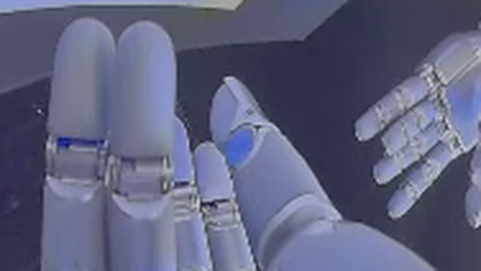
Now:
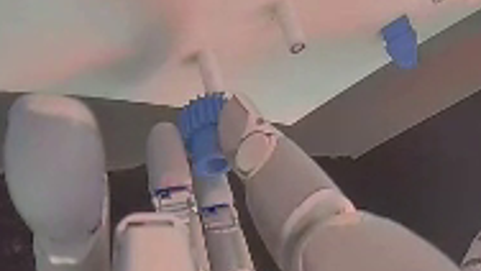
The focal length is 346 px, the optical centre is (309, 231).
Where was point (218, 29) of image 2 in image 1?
out of view
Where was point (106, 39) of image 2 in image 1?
out of view
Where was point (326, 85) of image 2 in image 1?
out of view
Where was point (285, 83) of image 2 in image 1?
out of view
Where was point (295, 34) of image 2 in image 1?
out of view
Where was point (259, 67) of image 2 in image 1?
out of view
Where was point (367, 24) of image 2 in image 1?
out of view
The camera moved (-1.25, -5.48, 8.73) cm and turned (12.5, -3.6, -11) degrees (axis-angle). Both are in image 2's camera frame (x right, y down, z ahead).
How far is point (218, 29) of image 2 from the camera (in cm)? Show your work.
Same point in image 1: out of view, so can't triangulate
Depth ≈ 13.6 cm
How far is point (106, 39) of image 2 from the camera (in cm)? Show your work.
Same point in image 1: out of view, so can't triangulate
Depth ≈ 10.6 cm
